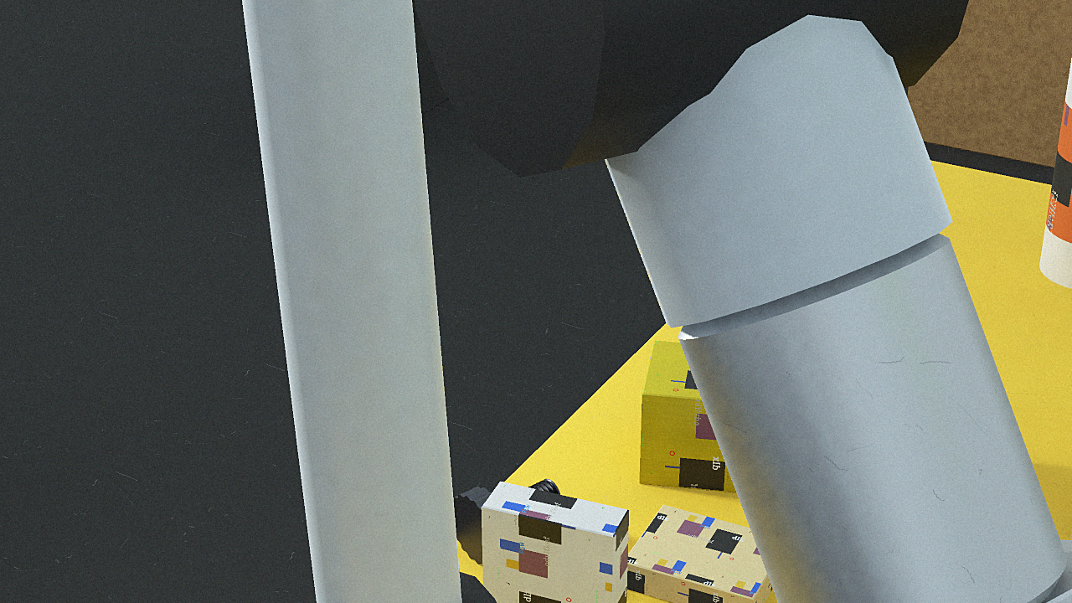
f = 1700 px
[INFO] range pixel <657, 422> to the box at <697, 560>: 12 cm.
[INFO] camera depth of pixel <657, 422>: 113 cm.
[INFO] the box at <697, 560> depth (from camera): 105 cm.
